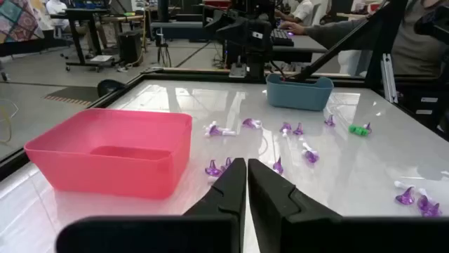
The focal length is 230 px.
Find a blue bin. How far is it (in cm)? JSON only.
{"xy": [302, 95], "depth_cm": 52.1}
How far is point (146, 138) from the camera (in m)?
0.377
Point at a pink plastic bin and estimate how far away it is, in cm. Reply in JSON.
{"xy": [127, 164], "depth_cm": 25.3}
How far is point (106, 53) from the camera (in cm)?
458.3
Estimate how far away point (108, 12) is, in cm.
399.3
